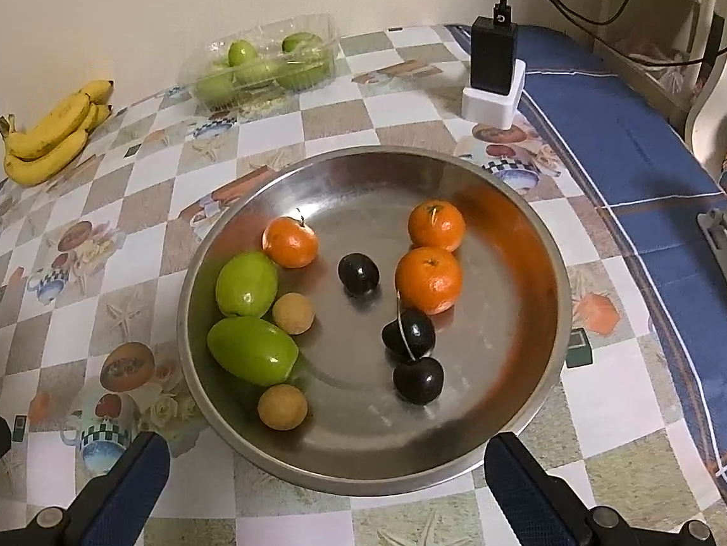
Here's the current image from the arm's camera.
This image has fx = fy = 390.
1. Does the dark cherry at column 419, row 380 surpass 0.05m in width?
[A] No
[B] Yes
[A]
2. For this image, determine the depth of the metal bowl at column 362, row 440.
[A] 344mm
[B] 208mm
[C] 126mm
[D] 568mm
[B]
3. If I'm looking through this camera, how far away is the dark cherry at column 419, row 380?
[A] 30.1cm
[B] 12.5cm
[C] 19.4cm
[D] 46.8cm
[C]
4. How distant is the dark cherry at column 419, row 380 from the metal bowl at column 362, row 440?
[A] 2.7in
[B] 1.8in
[B]
